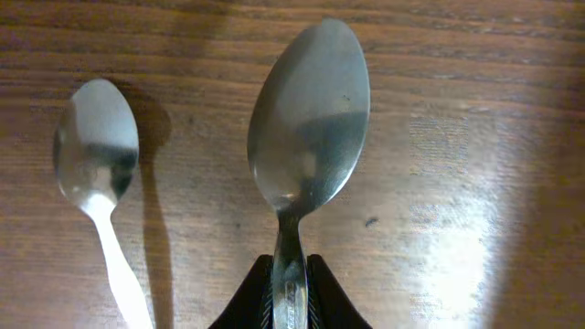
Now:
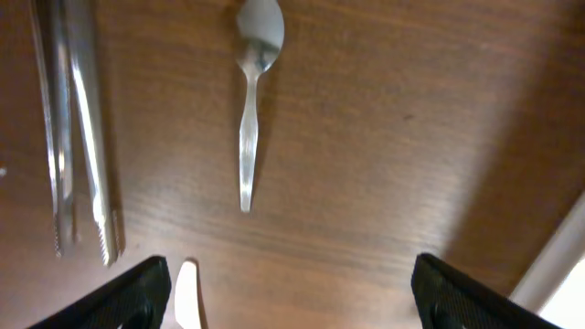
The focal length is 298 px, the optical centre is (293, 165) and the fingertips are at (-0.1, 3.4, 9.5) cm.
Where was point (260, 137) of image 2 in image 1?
[155, 280]
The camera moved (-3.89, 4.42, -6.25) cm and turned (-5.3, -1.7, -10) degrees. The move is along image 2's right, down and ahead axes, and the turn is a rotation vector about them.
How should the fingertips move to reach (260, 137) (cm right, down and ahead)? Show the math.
In image 1: (155, 280)
Lens distortion: small
With the camera's turn undone = (155, 280) rotated by (5.3, 1.7, 10) degrees = (154, 225)
Shift in x = 154 - 260 = -106 px
Pixels from centre = 154 - 293 = -139 px
Depth = (focal length × move right - pixels from centre × move ahead) / shift = (298 × (-3.89) - (-139) × (-6.25)) / (-106) = (-1159.22 - 868.75) / (-106) = -2027.97 / (-106) = 19.1 cm
Right of the camera = (x - centre x) × depth / focal length = (260 - 293) × 19.1 / 298 = -2.1 cm
Down from the camera = (y - centre y) × depth / focal length = (137 - 165) × 19.1 / 298 = -1.8 cm
Offset = (right, down, depth) - fingertips = (-2.1, -1.8, 19.1) - (-0.1, 3.4, 9.5) = (-2.0, -5.2, 9.6) cm
Would closing now pinch that exact spot? no
